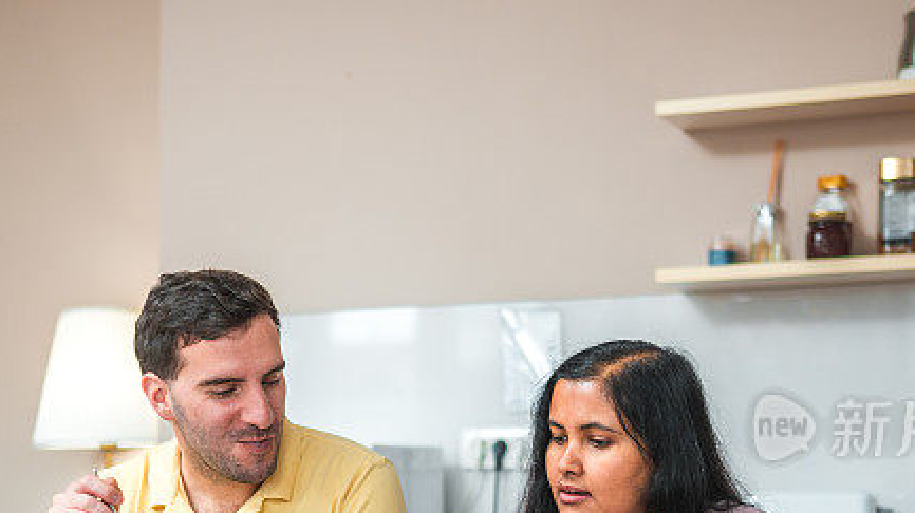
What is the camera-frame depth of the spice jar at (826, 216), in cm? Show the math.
Edges: (829, 175), (829, 258)
Real span across the view ≈ 17.8 cm
Span in the image = 258 − 175 = 83 px
Focal length ≈ 1500 px
Distance from the camera = focal length × real span / span in the image = 1500 × 17.8 / 83 = 321.7 cm
